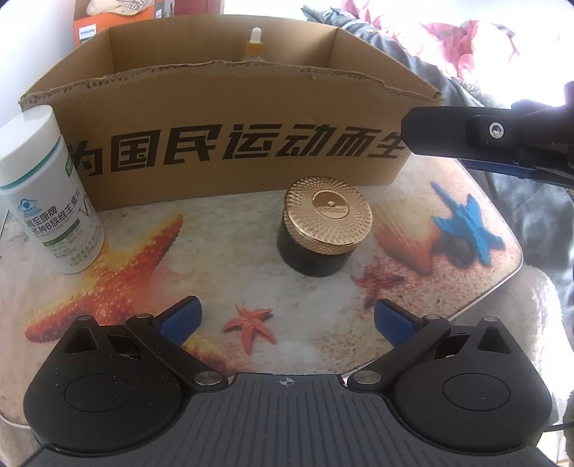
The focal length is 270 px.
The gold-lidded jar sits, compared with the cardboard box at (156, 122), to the right in the photo.
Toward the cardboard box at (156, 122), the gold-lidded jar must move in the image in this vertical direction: up.
